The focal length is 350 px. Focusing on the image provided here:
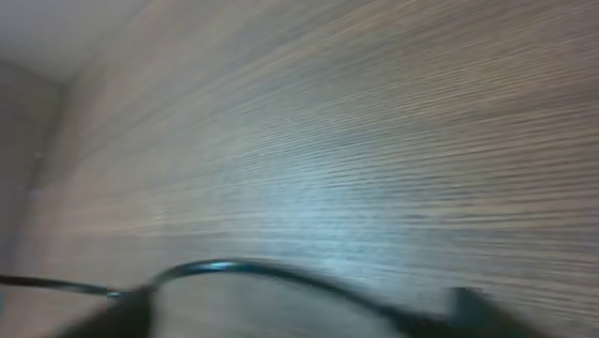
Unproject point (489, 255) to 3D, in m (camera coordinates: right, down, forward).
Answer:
(0.081, 0.037, 0.145)

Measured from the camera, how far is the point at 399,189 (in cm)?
18.2

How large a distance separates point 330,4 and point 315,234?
17.5 centimetres

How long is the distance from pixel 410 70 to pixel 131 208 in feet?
1.108

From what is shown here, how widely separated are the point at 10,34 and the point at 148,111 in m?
0.497

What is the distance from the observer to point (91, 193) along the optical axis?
502mm

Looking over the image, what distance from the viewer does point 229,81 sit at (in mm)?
334

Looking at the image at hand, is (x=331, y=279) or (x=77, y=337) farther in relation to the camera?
(x=331, y=279)

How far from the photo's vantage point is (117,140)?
0.491 meters

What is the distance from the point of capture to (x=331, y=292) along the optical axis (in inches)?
7.52

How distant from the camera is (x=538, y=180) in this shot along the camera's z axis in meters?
0.141

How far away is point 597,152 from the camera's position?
0.428ft

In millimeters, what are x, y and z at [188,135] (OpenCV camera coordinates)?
(-112, -34, 356)

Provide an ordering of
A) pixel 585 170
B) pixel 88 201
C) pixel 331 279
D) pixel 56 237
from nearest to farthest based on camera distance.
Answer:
pixel 585 170 → pixel 331 279 → pixel 88 201 → pixel 56 237

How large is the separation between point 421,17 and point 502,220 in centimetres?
12.8

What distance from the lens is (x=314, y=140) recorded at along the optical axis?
0.770 feet

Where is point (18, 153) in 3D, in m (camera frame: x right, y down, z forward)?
(-0.632, -0.035, 0.790)

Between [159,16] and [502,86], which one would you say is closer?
[502,86]

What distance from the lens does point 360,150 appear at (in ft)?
0.679

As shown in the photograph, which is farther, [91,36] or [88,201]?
[91,36]

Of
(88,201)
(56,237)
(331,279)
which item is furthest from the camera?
(56,237)

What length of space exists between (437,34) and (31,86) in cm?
95.8

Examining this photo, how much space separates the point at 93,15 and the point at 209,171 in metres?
0.518
